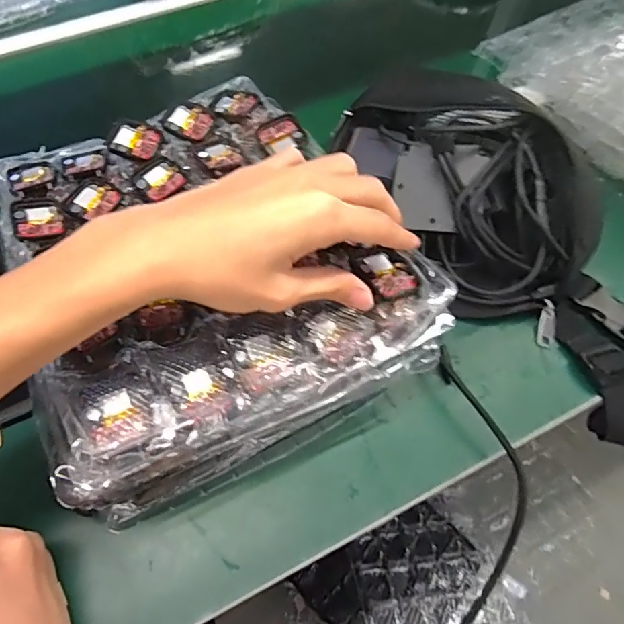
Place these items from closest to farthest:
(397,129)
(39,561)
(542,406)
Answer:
(39,561)
(542,406)
(397,129)

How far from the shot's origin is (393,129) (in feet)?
1.687

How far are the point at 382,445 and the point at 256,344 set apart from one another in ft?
0.479

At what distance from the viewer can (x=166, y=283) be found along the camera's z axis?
232mm

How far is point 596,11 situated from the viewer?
663 mm

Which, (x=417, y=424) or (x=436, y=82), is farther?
(x=436, y=82)

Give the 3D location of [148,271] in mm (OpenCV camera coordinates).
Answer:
(-81, -20, 223)

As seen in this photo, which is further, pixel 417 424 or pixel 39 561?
pixel 417 424

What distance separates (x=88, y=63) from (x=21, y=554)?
81.6cm

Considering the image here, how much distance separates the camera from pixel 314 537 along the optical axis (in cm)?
36.1

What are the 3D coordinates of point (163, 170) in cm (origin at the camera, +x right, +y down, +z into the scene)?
(-12.3, -11.6, 37.3)

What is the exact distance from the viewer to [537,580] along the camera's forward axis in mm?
988

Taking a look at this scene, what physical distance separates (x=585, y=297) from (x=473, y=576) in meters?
0.661

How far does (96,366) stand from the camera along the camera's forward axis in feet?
0.917

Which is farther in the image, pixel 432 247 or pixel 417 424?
pixel 432 247

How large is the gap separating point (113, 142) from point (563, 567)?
1059mm

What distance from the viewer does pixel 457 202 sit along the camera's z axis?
42.4 centimetres

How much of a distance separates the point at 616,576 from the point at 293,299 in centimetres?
110.1

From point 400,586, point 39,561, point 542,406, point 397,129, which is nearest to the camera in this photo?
point 39,561

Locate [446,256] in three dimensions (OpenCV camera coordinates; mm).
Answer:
(110, -51, 456)

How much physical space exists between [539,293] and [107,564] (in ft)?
1.335

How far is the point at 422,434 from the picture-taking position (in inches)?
16.34

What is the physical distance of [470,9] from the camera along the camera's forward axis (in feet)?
4.012
